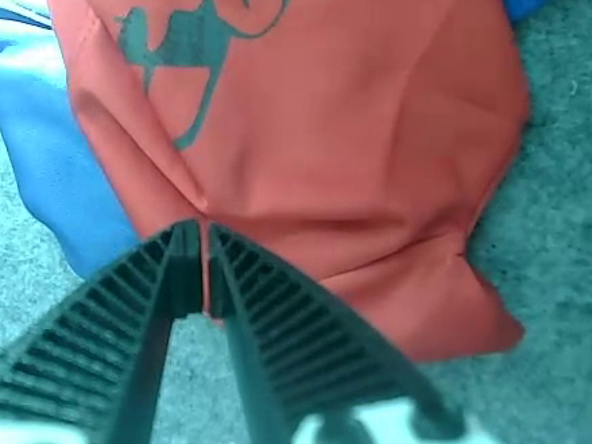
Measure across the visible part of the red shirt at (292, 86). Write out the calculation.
True span ≈ 14.7 cm
Opposite edges: (69, 86), (527, 86)
Span in the image = 527 - 69 = 458 px
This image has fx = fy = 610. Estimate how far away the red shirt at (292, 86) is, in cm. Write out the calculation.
Distance from the camera = focal length * true span / span in the image = 610 * 14.7 / 458 = 19.6 cm
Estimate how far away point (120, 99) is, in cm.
19.1
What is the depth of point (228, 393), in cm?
22.4
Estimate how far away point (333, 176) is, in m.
0.187
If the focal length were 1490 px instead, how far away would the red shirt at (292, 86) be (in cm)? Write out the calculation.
Distance from the camera = focal length * true span / span in the image = 1490 * 14.7 / 458 = 47.8 cm
